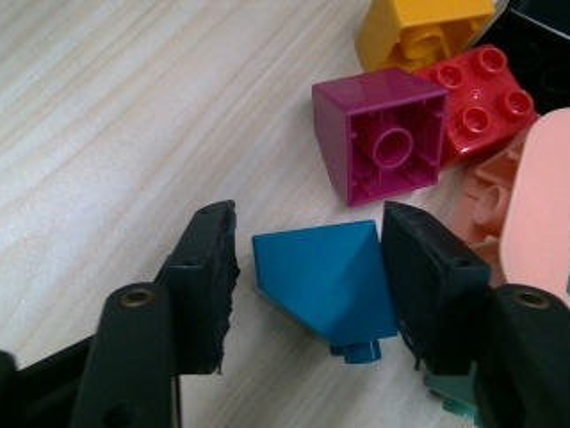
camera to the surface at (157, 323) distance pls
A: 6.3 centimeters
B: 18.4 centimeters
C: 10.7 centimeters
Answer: A
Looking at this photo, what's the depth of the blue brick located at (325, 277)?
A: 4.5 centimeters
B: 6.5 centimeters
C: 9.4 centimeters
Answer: C
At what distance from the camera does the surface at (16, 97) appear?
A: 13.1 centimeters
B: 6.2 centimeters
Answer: A
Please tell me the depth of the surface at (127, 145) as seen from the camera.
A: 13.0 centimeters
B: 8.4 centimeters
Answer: A
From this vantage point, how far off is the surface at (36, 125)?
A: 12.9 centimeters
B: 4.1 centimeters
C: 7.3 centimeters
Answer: A
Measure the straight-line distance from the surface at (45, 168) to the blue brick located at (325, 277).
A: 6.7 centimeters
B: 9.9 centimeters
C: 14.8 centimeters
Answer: B
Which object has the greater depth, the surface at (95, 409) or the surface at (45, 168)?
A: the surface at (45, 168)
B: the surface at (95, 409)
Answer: A
